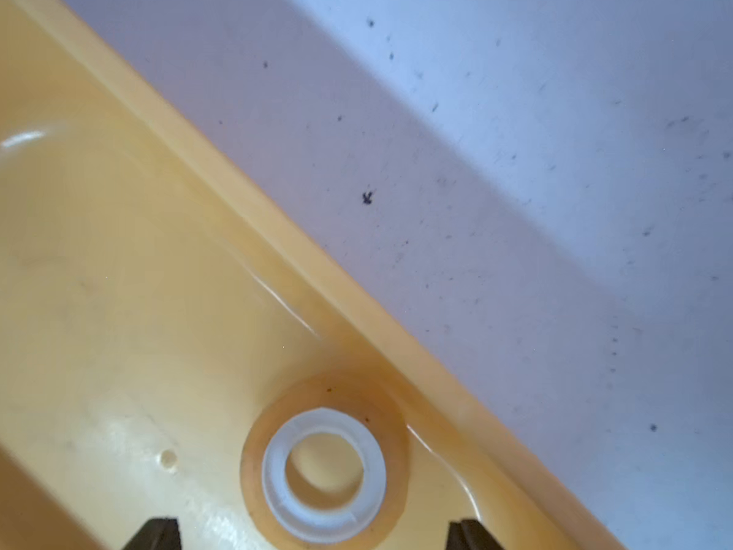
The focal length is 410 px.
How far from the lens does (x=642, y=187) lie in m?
0.136

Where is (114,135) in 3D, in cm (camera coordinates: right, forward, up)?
(-8.0, 12.6, 4.0)

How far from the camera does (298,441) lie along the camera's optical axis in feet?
0.415

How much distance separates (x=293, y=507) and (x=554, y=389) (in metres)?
0.090

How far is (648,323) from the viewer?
0.136 meters

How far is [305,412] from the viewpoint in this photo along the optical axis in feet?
0.413

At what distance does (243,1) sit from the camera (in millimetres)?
130

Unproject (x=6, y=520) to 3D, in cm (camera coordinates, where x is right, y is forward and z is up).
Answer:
(-12.2, 12.2, -7.7)

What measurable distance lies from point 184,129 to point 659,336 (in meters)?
0.144

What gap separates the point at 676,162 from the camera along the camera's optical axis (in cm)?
13.7

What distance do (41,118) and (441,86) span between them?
12.6 cm

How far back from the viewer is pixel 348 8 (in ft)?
0.433

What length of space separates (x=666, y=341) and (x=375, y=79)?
0.117m

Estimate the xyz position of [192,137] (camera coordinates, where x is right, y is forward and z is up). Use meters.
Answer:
(-0.029, 0.068, 0.021)

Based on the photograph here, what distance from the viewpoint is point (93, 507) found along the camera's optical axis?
123 millimetres

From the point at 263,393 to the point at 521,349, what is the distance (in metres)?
0.083

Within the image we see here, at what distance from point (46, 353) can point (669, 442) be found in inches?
7.91

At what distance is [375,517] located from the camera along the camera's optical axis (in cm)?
12.9
